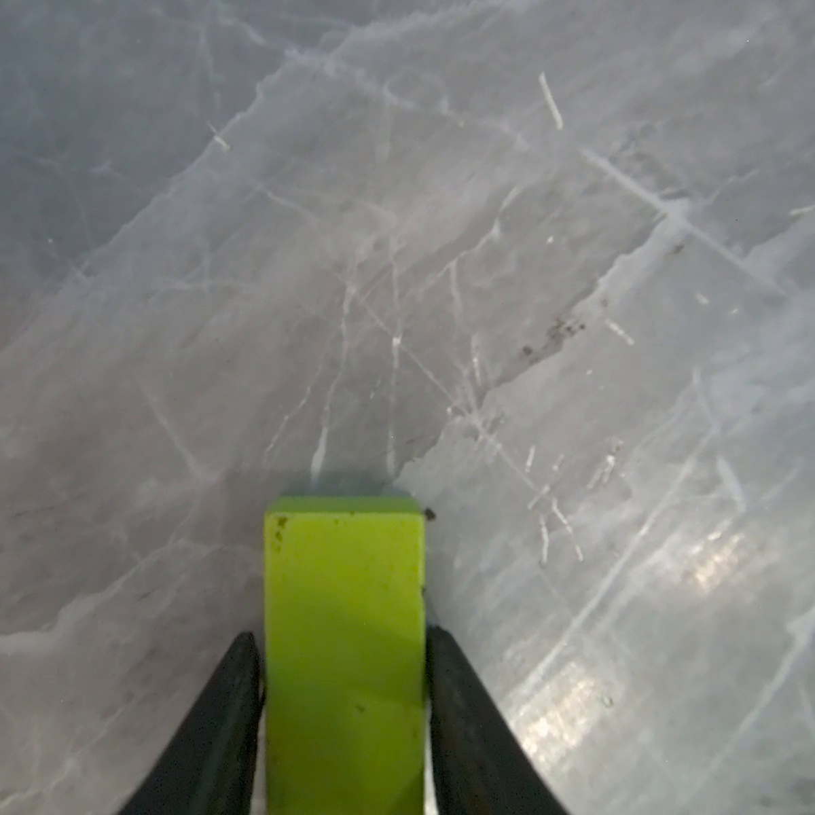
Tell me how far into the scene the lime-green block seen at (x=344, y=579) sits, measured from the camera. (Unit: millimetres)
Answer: About 86 mm
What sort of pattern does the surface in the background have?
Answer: Pale, marble-like veins
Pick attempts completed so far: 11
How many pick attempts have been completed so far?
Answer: So far, 11 pick attempts have been completed.
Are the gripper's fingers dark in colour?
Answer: Yes, they are.
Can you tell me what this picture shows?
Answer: A lime-green block sits between two dark gripper fingers over a grey, marble-look surface.
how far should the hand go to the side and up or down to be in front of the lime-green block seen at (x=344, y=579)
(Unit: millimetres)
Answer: Left: 1 mm / up: 21 mm
